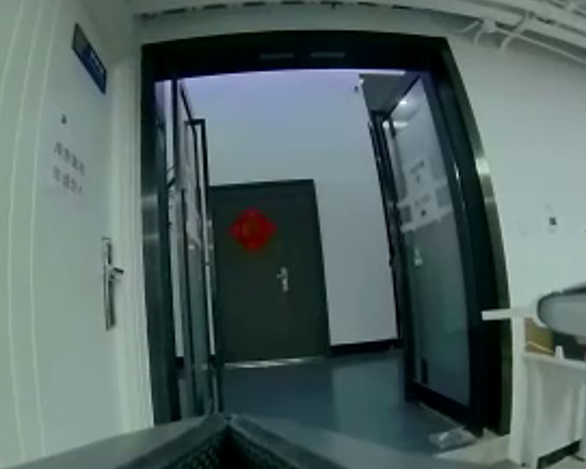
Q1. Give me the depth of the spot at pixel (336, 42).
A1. 178.8 cm

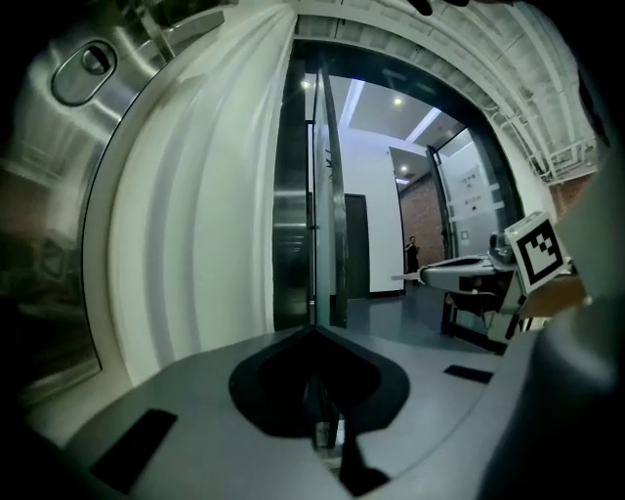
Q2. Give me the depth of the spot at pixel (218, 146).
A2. 8.2 cm

